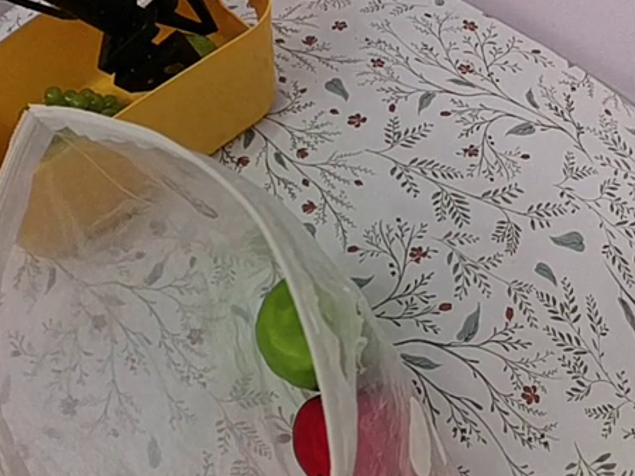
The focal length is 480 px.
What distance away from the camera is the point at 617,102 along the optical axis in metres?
0.425

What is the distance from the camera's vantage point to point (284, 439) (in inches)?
12.31

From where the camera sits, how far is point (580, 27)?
0.429 meters

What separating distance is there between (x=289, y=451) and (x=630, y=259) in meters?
0.315

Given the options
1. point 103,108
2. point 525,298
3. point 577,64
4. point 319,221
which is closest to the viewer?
point 525,298

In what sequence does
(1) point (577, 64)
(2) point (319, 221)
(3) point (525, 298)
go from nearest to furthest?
(3) point (525, 298), (2) point (319, 221), (1) point (577, 64)

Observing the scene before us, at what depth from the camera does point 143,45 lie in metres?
0.332

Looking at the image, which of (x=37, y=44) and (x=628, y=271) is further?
(x=37, y=44)

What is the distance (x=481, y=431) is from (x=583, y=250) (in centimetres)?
17.2

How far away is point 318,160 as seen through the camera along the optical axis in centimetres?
41.5

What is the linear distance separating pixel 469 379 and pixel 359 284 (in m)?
0.108

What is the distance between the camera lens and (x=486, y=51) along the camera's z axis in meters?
0.465

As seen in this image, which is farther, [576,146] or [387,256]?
[576,146]

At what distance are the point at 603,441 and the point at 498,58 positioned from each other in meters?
0.380

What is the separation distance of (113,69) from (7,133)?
0.189 m

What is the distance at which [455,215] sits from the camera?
0.380m

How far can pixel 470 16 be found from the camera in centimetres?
49.3

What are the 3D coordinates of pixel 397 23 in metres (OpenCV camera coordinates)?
(0.087, -0.238, 0.493)

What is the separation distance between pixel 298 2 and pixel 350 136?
21.8 centimetres

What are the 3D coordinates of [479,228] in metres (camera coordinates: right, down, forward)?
(0.130, -0.008, 0.373)

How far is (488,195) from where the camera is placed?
0.386m

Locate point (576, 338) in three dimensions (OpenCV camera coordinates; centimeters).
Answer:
(19.8, 7.6, 32.5)

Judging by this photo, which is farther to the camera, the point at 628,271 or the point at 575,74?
the point at 575,74
